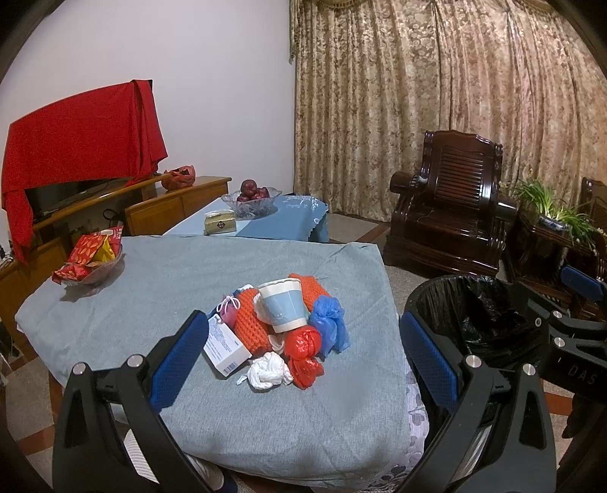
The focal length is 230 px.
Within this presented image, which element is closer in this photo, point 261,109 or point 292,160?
point 261,109

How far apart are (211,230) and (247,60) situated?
2058 mm

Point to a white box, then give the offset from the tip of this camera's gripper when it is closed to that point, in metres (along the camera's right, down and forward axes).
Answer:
(225,347), offset (-0.116, 0.108, 0.175)

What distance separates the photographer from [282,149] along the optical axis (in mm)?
2512

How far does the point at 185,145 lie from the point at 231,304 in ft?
5.767

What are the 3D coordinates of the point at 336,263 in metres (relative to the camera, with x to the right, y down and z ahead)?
(0.078, 0.036, 0.592)

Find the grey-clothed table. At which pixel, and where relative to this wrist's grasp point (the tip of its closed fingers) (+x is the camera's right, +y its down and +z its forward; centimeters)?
[151, 288], offset (-39.8, 6.5, 37.3)

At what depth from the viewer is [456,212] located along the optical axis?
1.550 metres

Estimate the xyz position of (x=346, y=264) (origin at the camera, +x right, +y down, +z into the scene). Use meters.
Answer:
(0.105, 0.039, 0.586)

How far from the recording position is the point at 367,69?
1.766 meters

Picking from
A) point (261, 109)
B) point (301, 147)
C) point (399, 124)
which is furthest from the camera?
point (301, 147)

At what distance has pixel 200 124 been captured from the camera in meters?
1.618

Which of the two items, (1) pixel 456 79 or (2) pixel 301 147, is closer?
(1) pixel 456 79

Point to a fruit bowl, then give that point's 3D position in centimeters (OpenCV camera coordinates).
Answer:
[252,197], at (-22.6, -21.9, 95.7)

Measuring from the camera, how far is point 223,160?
6.314 ft

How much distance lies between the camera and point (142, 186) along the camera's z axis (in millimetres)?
1122

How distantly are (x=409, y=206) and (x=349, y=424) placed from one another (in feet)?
4.558

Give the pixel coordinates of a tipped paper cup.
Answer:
[282, 305]

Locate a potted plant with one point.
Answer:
(549, 212)

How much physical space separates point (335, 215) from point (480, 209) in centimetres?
152.2

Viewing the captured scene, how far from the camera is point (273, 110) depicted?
221.3 cm

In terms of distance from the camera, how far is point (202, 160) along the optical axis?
1.747 metres

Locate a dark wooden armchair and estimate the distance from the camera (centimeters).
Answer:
[451,204], 157.3 centimeters
